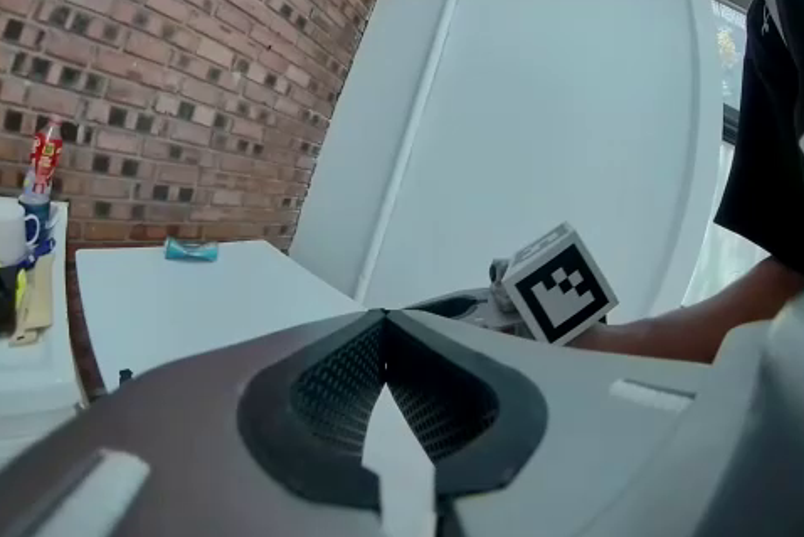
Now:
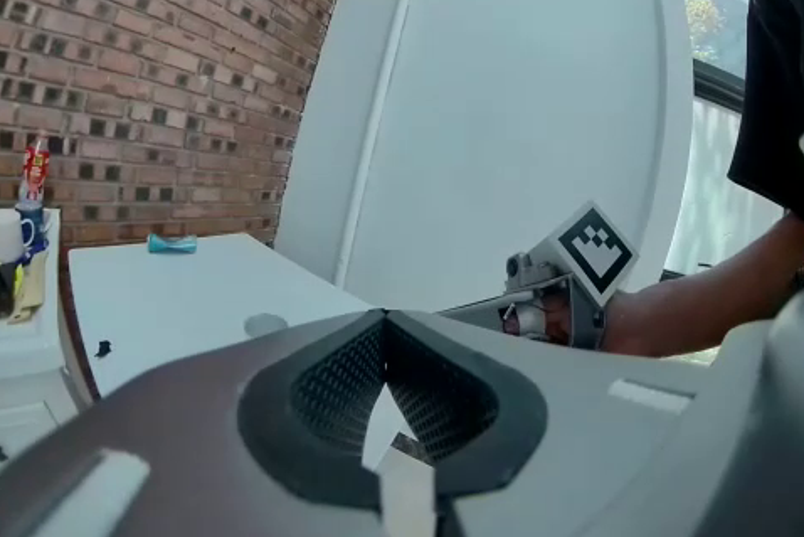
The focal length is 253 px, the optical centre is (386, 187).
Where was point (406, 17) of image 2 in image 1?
[447, 33]
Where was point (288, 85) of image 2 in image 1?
[320, 89]
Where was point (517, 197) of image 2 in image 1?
[550, 226]
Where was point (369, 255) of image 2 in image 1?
[393, 272]
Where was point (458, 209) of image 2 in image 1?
[491, 233]
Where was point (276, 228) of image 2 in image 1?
[293, 235]
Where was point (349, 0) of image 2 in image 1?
[386, 9]
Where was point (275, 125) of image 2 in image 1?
[302, 130]
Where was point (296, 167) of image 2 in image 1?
[319, 175]
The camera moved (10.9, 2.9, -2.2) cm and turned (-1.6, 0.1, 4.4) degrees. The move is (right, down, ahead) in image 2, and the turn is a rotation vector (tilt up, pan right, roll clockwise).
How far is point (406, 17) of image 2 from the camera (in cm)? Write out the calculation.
Match in image 1: (447, 33)
Lens distortion: too large to triangulate
Depth by eye ≈ 88.0 cm
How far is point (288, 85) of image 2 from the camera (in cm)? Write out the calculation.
Match in image 1: (320, 89)
Lens distortion: too large to triangulate
Depth by eye ≈ 99.2 cm
